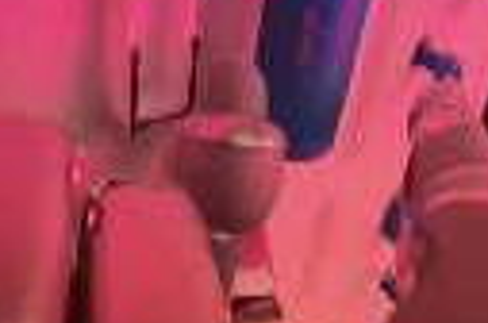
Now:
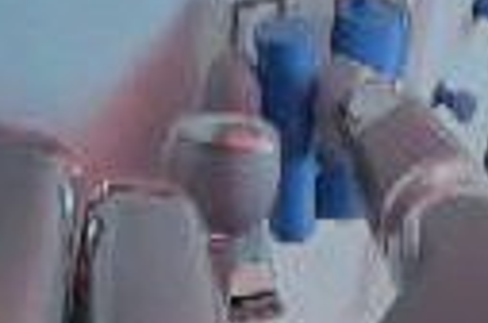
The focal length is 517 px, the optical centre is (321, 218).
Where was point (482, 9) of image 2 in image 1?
out of view
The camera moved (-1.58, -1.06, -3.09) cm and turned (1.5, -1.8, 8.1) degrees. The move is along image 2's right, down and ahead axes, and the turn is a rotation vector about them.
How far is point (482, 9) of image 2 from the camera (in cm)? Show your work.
Match in image 1: out of view, so can't triangulate
Depth ~ 25.4 cm
